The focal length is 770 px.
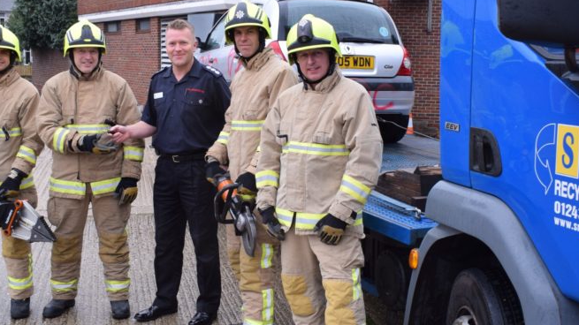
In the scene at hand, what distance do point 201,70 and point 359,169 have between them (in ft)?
5.71

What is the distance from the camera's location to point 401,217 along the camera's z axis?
400 centimetres

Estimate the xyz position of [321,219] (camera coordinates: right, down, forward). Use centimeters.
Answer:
(15, 27, 362)

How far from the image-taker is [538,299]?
2.59 meters

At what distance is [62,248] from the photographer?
5.15m

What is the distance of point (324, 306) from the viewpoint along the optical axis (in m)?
4.09

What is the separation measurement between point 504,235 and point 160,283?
115 inches

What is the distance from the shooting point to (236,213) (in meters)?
4.24

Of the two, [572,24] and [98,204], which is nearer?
[572,24]

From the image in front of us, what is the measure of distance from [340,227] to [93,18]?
22597 mm

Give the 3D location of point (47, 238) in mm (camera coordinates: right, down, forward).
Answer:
(-1542, 487, 4874)

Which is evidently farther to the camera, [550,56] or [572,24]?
[550,56]

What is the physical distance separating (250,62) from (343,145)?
3.47ft

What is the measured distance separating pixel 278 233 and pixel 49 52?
3153 centimetres

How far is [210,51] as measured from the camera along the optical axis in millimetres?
9455

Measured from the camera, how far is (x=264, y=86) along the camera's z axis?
14.4ft

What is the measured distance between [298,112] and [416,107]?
11908 mm

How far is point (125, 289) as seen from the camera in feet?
17.1

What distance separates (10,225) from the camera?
15.9 ft

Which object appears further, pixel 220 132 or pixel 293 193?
pixel 220 132

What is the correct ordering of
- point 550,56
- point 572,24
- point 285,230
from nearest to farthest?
1. point 572,24
2. point 550,56
3. point 285,230

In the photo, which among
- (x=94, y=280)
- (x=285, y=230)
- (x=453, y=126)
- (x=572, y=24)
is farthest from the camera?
(x=94, y=280)

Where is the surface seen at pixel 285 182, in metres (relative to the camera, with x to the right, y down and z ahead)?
(-0.02, 0.10, 3.82)
